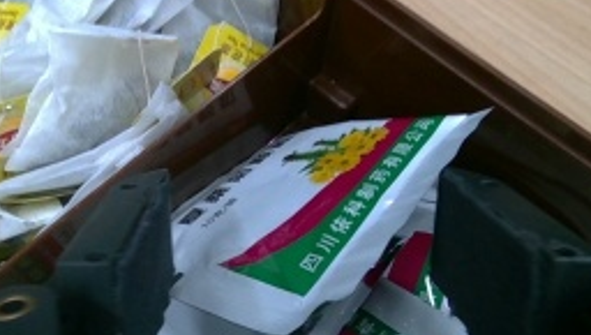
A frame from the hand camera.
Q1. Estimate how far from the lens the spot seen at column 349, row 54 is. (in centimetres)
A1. About 15.1 centimetres.

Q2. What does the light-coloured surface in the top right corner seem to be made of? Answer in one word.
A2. Wood

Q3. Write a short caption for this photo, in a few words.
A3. Gripper reaching for a printed packet

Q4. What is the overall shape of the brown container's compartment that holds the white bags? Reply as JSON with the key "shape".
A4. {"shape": "rectangular"}

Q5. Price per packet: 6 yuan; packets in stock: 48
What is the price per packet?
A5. The price is 6 yuan per packet.

